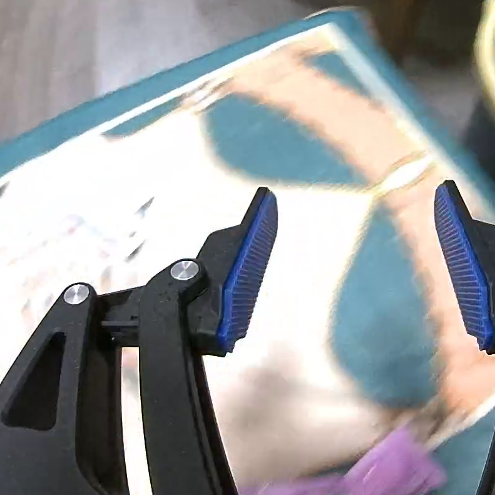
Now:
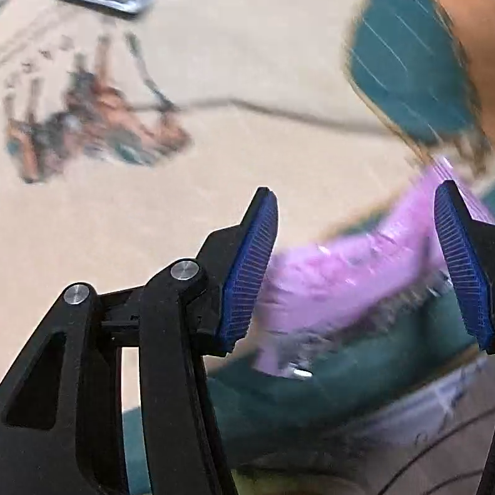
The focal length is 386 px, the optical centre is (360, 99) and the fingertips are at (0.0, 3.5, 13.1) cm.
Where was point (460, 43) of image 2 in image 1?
[433, 311]
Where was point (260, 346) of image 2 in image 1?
out of view
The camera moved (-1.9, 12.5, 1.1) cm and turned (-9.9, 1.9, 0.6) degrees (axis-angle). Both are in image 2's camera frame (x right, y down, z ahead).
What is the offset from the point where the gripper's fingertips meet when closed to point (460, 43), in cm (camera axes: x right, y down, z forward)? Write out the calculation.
Same point in image 1: (433, 311)
Lens distortion: too large to triangulate
Estimated depth ≈ 22.4 cm
Right of the camera ≈ 6.0 cm
Down from the camera ≈ -3.4 cm
From the fingertips = (right, down, depth) - fingertips = (6.0, -3.4, 22.4) - (0.0, 3.5, 13.1) = (6.0, -6.9, 9.3) cm
Between the fingers? no
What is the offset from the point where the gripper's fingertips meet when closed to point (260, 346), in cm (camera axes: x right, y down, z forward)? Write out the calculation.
Same point in image 1: out of view, so can't triangulate
Estimated depth ≈ 13.2 cm
Right of the camera ≈ -4.1 cm
Down from the camera ≈ 10.2 cm
From the fingertips = (right, down, depth) - fingertips = (-4.1, 10.2, 13.2) - (0.0, 3.5, 13.1) = (-4.1, 6.7, 0.1) cm
Between the fingers? no
